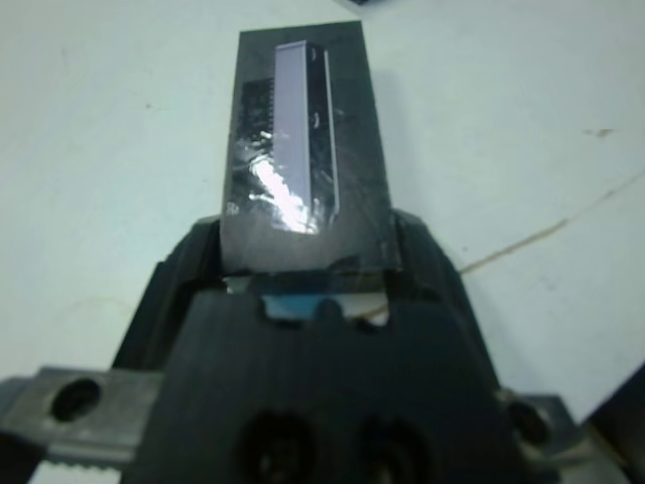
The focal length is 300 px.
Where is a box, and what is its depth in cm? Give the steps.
Position in the image: (307, 207)
Edge pixels: (227, 160), (380, 147)
Size in pixels = √((380 - 227)² + (160 - 147)²) = 154 px
True size ≈ 5.3 cm
Depth = focal length · true size / size in pixels = 300 · 5.3 / 154 = 10.3 cm
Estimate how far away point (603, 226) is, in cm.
10.5
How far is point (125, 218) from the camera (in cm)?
13.9
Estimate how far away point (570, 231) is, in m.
0.106
